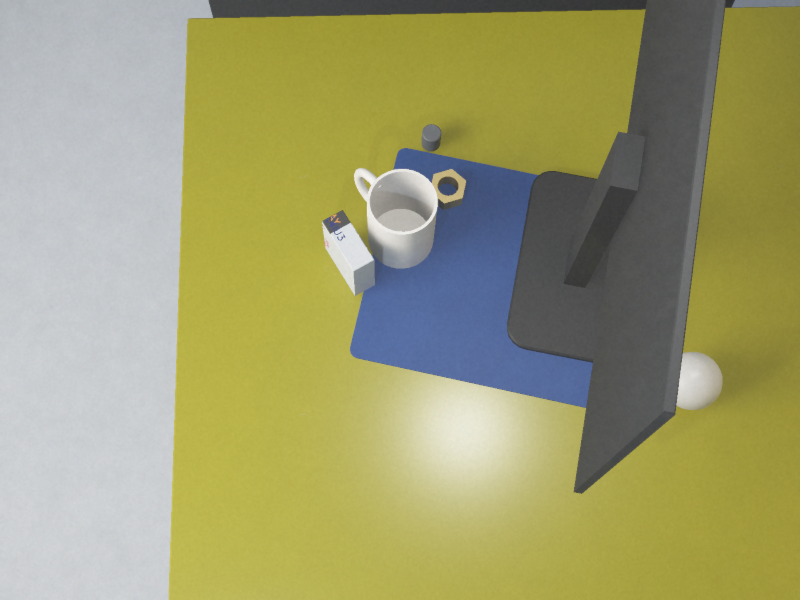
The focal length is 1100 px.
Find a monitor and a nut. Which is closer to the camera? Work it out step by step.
Monitor: pixel (642, 234), depth ≈ 92.0 cm
Nut: pixel (451, 180), depth ≈ 128.0 cm
Depths: 92.0 < 128.0
Closer: monitor
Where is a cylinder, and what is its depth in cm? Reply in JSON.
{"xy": [431, 137], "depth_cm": 127.9}
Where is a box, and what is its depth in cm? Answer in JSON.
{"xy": [349, 252], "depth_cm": 117.2}
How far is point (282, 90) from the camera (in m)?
1.328
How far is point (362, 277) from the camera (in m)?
1.201
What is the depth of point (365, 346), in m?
1.227
